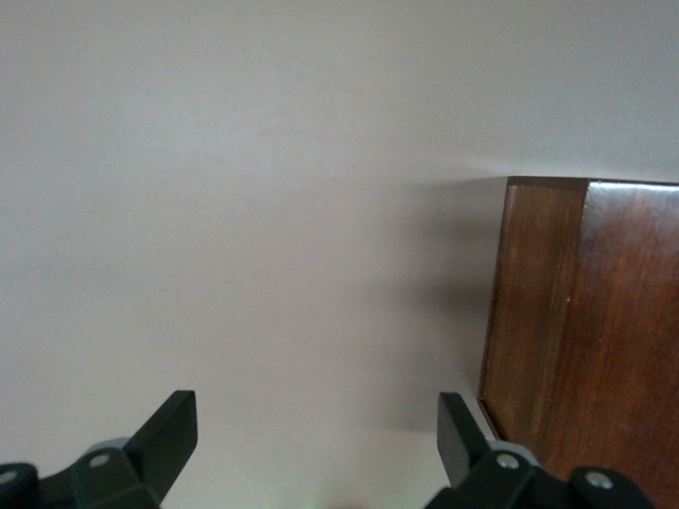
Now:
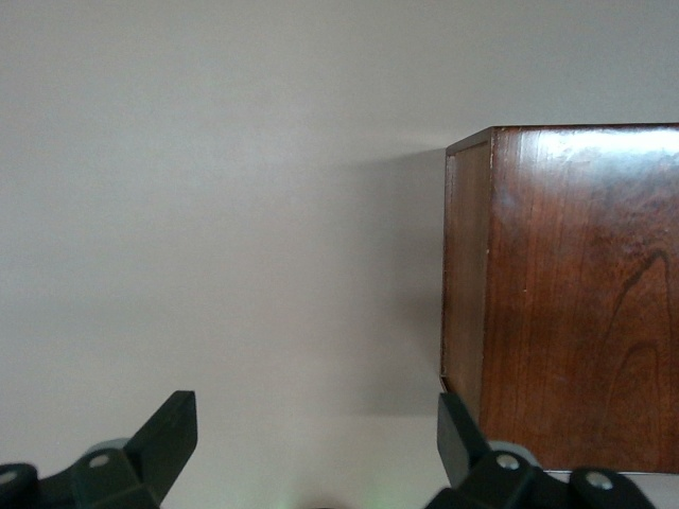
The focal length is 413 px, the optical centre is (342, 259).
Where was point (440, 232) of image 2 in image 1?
[492, 258]
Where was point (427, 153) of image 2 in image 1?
[487, 179]
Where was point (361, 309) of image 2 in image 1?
[405, 327]
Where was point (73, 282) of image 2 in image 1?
[115, 280]
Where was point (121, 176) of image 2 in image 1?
[173, 177]
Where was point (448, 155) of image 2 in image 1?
[510, 184]
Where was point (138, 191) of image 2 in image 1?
[189, 194]
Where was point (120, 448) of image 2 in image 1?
on the gripper
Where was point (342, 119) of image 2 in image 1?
[405, 138]
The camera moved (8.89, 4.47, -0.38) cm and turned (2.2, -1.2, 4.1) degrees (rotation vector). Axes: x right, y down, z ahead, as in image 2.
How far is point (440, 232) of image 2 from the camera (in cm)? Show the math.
In image 1: (492, 258)
Lens distortion: small
Without the rotation = (492, 258) rotated by (-2.2, 1.2, -4.1) degrees = (502, 263)
Disparity in x = 502 − 440 = 62 px
Pixels from centre = 502 − 342 = 160 px
Depth = (focal length × move right − pixels from centre × move ahead) / disparity = (413 × 8.89 − 160 × (-0.38)) / 62 = (3671.57 − (-60.8)) / 62 = 3732.37 / 62 = 60.2 cm
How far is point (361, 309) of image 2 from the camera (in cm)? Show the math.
In image 1: (405, 327)
Lens distortion: small
Without the rotation = (405, 327) rotated by (-2.2, 1.2, -4.1) degrees = (420, 339)
Disparity in x = 420 − 361 = 59 px
Pixels from centre = 420 − 342 = 78 px
Depth = (focal length × move right − pixels from centre × move ahead) / disparity = (413 × 8.89 − 78 × (-0.38)) / 59 = (3671.57 − (-29.64)) / 59 = 3701.21 / 59 = 62.7 cm
